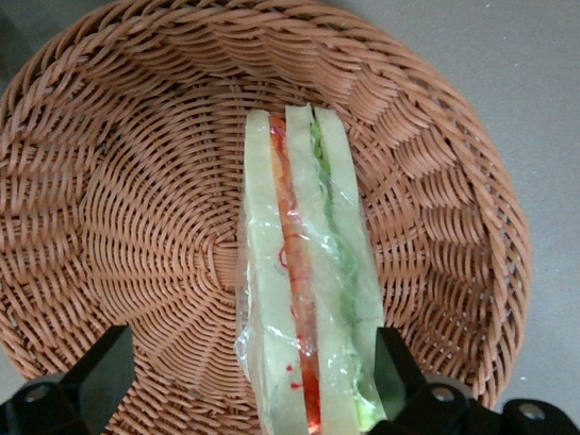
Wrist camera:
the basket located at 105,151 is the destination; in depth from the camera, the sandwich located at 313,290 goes farther
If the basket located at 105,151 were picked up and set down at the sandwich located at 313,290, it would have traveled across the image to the right.
